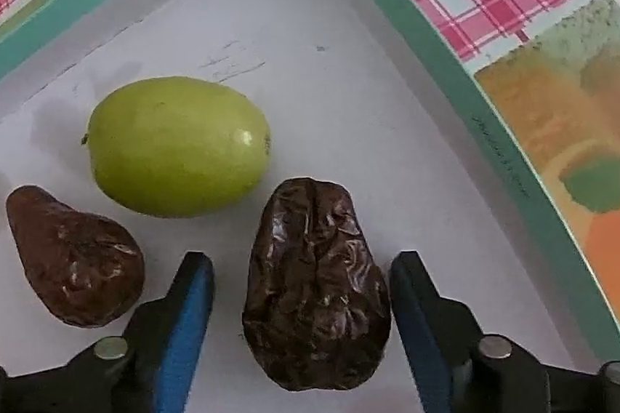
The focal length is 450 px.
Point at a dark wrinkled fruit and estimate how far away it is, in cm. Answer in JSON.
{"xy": [318, 294], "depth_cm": 10.0}
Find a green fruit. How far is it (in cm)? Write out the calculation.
Position in the image: (176, 146)
Edge pixels: (178, 77), (178, 217)
Apparent span = 217 - 77 = 140 px
Actual span: about 3.6 cm
Depth = focal length * actual span / apparent span = 450 * 3.6 / 140 = 11.6 cm
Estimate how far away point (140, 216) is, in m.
0.137
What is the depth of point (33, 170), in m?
0.145
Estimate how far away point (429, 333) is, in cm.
8.2
